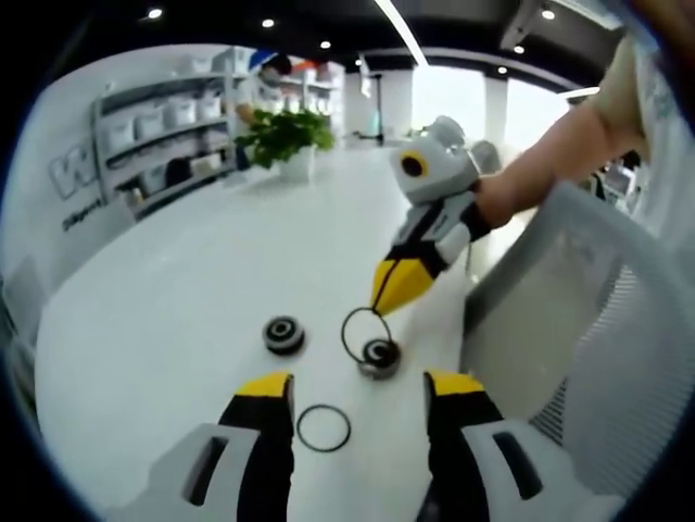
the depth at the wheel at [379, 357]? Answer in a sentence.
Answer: In camera coordinates, the wheel at [379, 357] has a depth of 18.9cm.
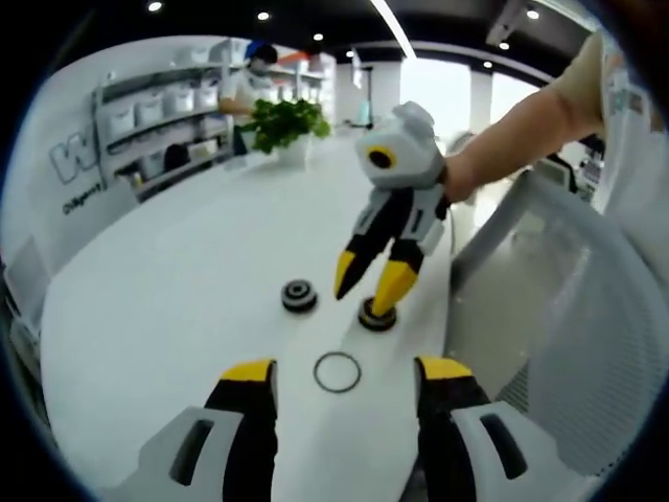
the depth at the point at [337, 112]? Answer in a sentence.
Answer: In camera coordinates, the point at [337, 112] has a depth of 438.5cm.
